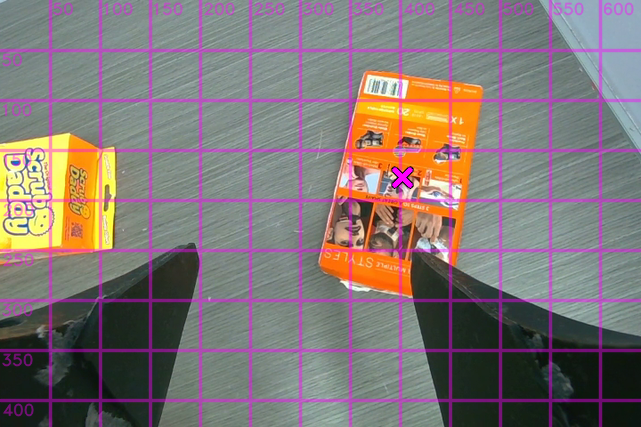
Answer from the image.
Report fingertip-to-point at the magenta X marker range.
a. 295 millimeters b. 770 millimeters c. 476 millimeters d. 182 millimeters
d
